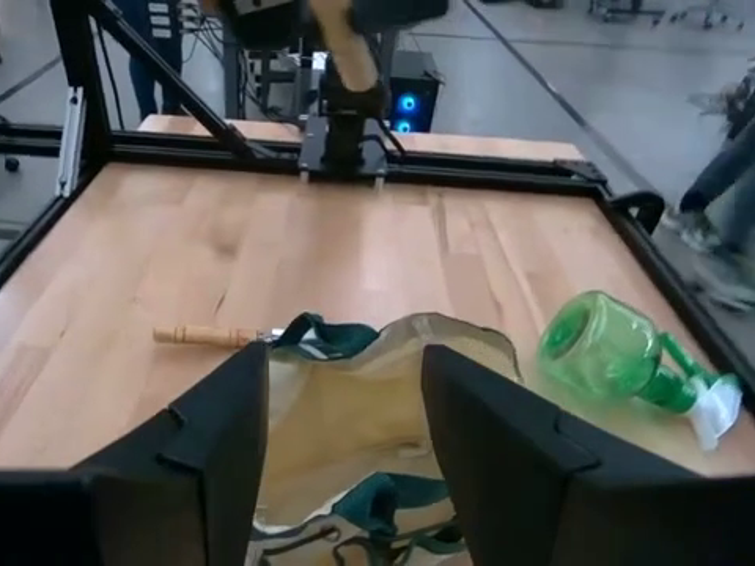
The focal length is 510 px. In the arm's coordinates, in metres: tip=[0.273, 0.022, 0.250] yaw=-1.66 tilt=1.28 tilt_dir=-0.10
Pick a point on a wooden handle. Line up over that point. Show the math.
Wooden handle: pixel (183, 335)
Spot straight below the gripper: below the image
Error right in the image ≈ -0.114 m
Error up in the image ≈ 0.262 m
Image right, in the arm's axes = (cos(yaw), sin(yaw)) = (cos(-1.66), sin(-1.66)) = (-0.089, -0.996)
Image up, in the arm's axes = (-sin(yaw), cos(yaw)) = (0.996, -0.089)
Move = error right × image right + error up × image up = -0.114 × (-0.089, -0.996) + 0.262 × (0.996, -0.089) = (0.271, 0.090) m
Goal = tip + move = (0.273, 0.022) + (0.271, 0.090) = (0.544, 0.112) m
Length of the move = √(0.271² + 0.090²) = 0.286 m
Lined up already (within 0.02 m)? 0.286 ≥ 0.02, so no
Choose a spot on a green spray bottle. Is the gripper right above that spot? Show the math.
Green spray bottle: pixel (601, 346)
Spot straight below the gripper: below the image
Error right in the image ≈ 0.234 m
Error up in the image ≈ 0.218 m
Image right, in the arm's axes = (cos(yaw), sin(yaw)) = (cos(-1.66), sin(-1.66)) = (-0.089, -0.996)
Image up, in the arm's axes = (-sin(yaw), cos(yaw)) = (0.996, -0.089)
Move = error right × image right + error up × image up = 0.234 × (-0.089, -0.996) + 0.218 × (0.996, -0.089) = (0.196, -0.252) m
Goal = tip + move = (0.273, 0.022) + (0.196, -0.252) = (0.469, -0.230) m
Length of the move = √(0.196² + (-0.252)²) = 0.319 m
Lined up (within 0.02 m)? 0.319 ≥ 0.02, so no
